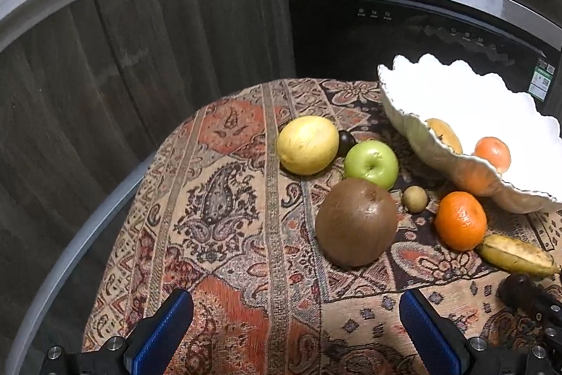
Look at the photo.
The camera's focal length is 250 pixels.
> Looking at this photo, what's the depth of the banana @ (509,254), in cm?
14.8
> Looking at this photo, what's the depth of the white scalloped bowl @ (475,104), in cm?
28.2
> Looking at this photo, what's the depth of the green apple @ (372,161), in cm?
19.5
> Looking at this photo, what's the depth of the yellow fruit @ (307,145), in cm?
20.6
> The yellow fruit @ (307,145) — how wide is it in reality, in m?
0.055
